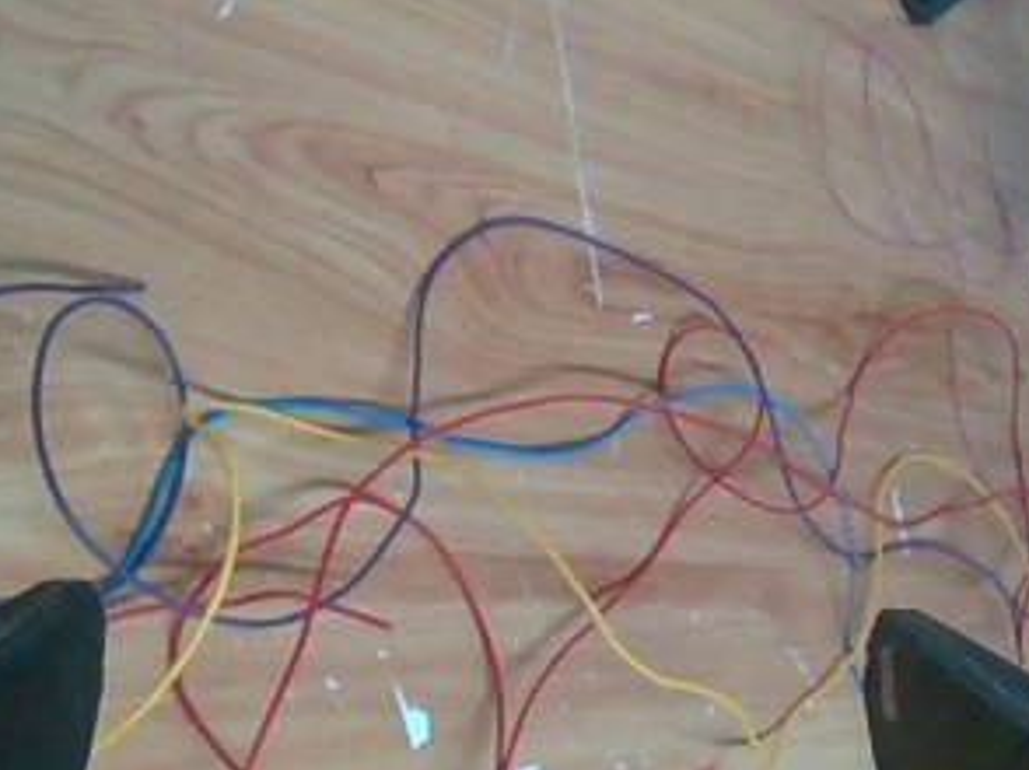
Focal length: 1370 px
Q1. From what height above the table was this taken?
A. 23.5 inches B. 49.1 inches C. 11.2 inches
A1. C

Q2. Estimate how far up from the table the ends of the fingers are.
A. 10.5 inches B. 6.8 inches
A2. B

